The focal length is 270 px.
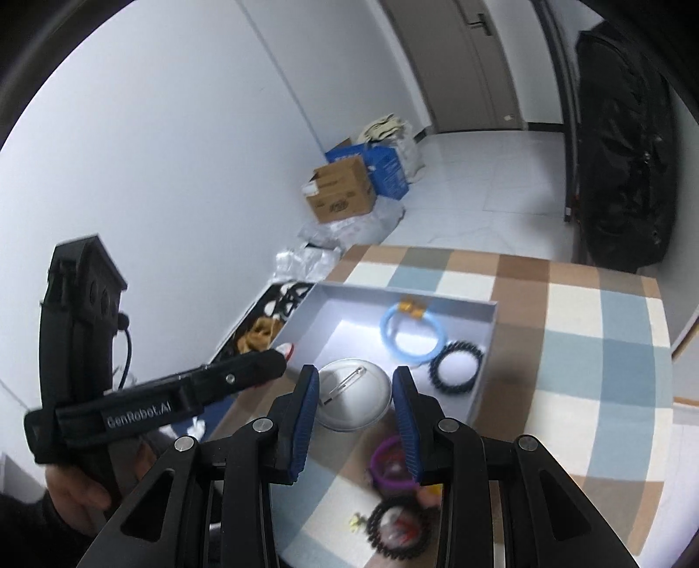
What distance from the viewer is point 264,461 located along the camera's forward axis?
64 millimetres

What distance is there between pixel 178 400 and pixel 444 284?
0.275 m

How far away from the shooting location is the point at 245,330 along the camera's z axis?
39.39 inches

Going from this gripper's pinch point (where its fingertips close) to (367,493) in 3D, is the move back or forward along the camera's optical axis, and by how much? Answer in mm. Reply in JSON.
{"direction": "forward", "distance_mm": 42}

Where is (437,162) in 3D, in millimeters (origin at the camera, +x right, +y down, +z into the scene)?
(528, -930, 1552)

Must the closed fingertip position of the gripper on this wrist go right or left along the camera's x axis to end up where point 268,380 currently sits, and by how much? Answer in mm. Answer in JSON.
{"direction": "left", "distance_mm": 53}

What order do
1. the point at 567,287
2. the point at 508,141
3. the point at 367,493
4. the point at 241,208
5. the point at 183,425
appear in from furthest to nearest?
1. the point at 508,141
2. the point at 241,208
3. the point at 183,425
4. the point at 567,287
5. the point at 367,493

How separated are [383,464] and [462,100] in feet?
8.225

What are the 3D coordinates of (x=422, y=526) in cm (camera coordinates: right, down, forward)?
(4.6, 15.7, 13.8)

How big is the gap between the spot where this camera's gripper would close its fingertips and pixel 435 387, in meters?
0.110

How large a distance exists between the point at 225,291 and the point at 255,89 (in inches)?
34.92

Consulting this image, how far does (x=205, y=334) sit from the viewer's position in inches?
36.61

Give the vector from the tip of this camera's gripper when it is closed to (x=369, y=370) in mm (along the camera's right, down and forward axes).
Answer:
(5, -3, 2)

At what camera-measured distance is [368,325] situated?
288 millimetres

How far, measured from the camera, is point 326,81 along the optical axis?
1.103 meters

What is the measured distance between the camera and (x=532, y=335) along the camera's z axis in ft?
0.679

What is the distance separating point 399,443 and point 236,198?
3.388 ft

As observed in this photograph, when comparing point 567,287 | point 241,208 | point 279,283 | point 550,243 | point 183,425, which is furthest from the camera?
point 279,283

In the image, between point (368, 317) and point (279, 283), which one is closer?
point (368, 317)

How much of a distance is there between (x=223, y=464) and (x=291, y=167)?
1252 millimetres

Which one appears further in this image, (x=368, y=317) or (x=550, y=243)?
(x=550, y=243)

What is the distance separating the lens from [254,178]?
0.963 metres

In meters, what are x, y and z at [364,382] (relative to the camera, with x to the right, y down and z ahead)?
(0.004, 0.038, 0.128)

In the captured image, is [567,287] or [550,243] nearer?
[567,287]

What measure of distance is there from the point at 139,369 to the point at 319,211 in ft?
3.261

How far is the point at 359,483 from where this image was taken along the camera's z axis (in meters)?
0.179

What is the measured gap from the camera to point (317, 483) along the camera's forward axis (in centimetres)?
19.0
